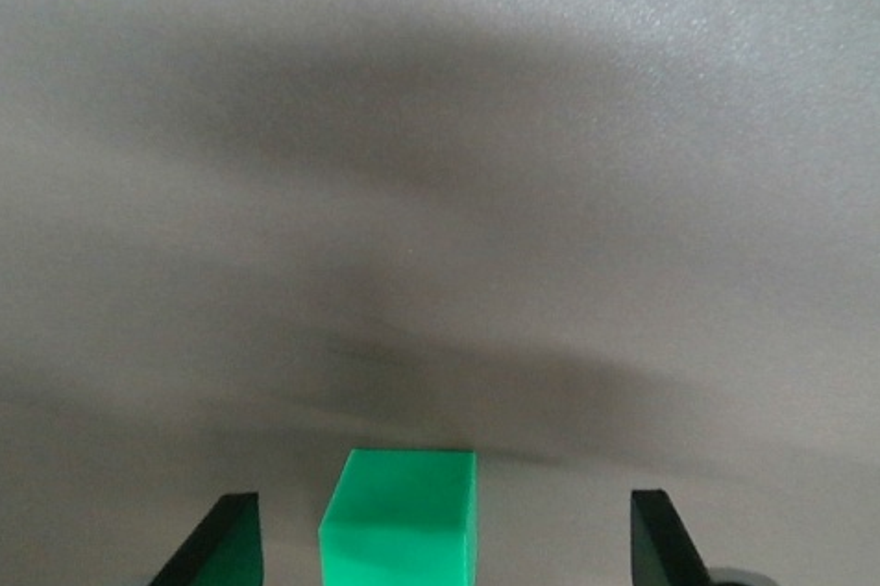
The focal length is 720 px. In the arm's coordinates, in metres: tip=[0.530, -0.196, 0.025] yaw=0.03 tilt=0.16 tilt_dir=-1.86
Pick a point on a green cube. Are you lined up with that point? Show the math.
Green cube: at (398, 548)
Going straight down, the gripper lands at: (449, 490)
Gap right in the picture ≈ -0.011 m
Gap up in the picture ≈ -0.009 m
Picture right, in the arm's axes = (cos(yaw), sin(yaw)) = (cos(0.03), sin(0.03)) = (1.000, 0.030)
Picture up, in the arm's axes = (-sin(yaw), cos(yaw)) = (-0.030, 1.000)
Move = gap right × picture right + gap up × picture up = -0.011 × (1.000, 0.030) + (-0.009) × (-0.030, 1.000) = (-0.011, -0.009) m
Target = tip + move = (0.530, -0.196) + (-0.011, -0.009) = (0.519, -0.205) m
Length of the move = √((-0.011)² + (-0.009)²) = 0.014 m
Lined up (within 0.02 m)? 0.014 < 0.02, so yes
